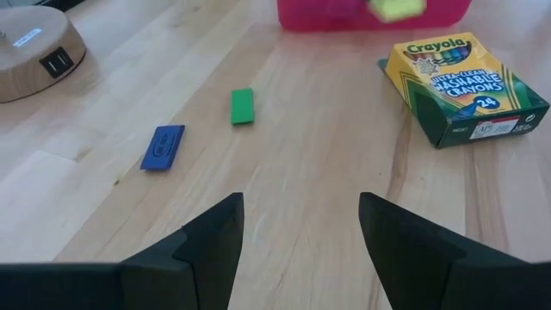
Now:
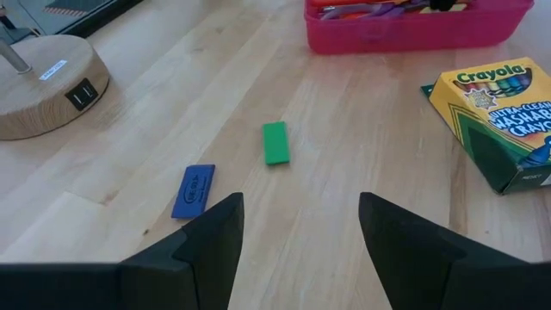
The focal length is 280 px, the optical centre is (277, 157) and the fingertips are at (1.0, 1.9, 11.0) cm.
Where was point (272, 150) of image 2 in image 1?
[239, 112]
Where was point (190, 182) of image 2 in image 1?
[160, 139]
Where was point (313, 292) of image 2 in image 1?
[266, 227]
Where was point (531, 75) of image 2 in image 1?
[470, 47]
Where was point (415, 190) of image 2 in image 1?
[364, 145]
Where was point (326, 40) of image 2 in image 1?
[296, 19]
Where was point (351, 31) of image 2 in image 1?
[318, 11]
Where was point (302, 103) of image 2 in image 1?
[270, 73]
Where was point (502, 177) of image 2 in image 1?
[438, 132]
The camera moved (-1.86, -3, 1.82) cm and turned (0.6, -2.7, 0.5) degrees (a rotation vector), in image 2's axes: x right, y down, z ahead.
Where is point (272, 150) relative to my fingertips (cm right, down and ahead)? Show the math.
Match in image 1: (239, 112)
Lens distortion: small
Without the rotation = (239, 112) rotated by (-0.6, 2.7, -0.5) degrees = (252, 116)
Disparity in y = 116 − 150 = -34 px
Pixels from centre = 116 − 157 = -41 px
Depth = (focal length × move down − pixels from centre × move ahead) ÷ disparity = (280 × (-3) − (-41) × 1.82) ÷ (-34) = (-840 − (-74.62)) ÷ (-34) = -765.38 ÷ (-34) = 22.5 cm
Right of the camera = (x − centre x) × depth ÷ focal length = (272 − 277) × 22.5 ÷ 280 = -0.4 cm
Down from the camera = (y − centre y) × depth ÷ focal length = (150 − 157) × 22.5 ÷ 280 = -0.6 cm
Offset = (right, down, depth) − fingertips = (-0.4, -0.6, 22.5) − (1.0, 1.9, 11.0) = (-1.4, -2.5, 11.5) cm
Between the fingers? no
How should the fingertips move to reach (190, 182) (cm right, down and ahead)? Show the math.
Match in image 1: (160, 139)
Lens distortion: small
Without the rotation = (160, 139) rotated by (-0.6, 2.7, -0.5) degrees = (175, 143)
Disparity in y = 143 − 182 = -39 px
Pixels from centre = 143 − 157 = -14 px
Depth = (focal length × move down − pixels from centre × move ahead) ÷ disparity = (280 × (-3) − (-14) × 1.82) ÷ (-39) = (-840 − (-25.48)) ÷ (-39) = -814.52 ÷ (-39) = 20.9 cm
Right of the camera = (x − centre x) × depth ÷ focal length = (190 − 277) × 20.9 ÷ 280 = -6.5 cm
Down from the camera = (y − centre y) × depth ÷ focal length = (182 − 157) × 20.9 ÷ 280 = 1.9 cm
Offset = (right, down, depth) − fingertips = (-6.5, 1.9, 20.9) − (1.0, 1.9, 11.0) = (-7.5, 0.0, 9.9) cm
Between the fingers? no
